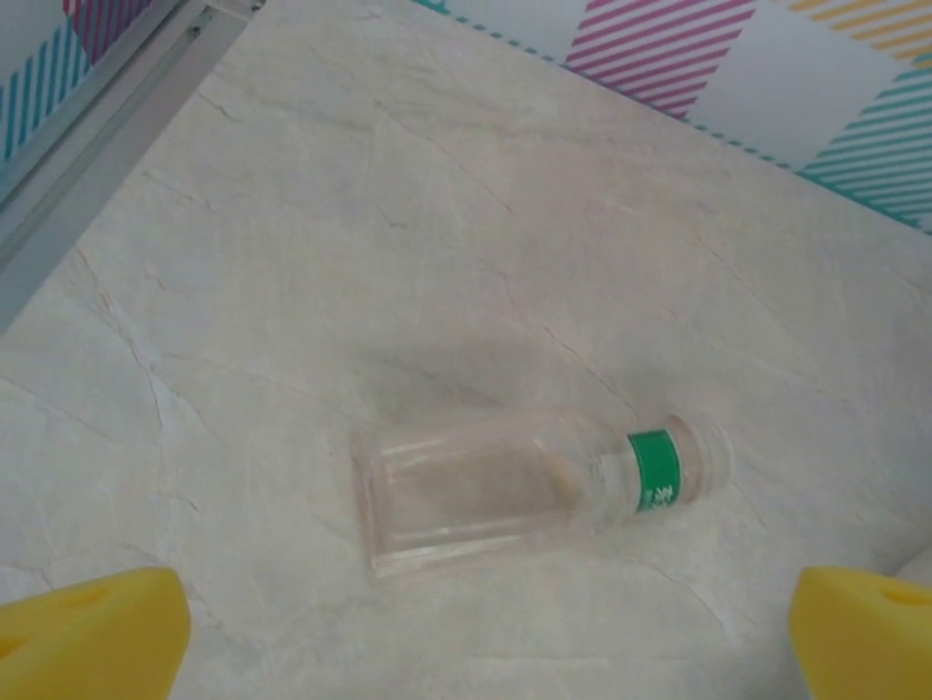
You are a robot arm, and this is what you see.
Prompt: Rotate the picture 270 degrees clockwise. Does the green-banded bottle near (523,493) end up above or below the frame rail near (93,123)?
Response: above

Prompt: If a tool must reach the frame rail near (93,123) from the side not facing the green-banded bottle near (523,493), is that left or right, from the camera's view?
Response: left

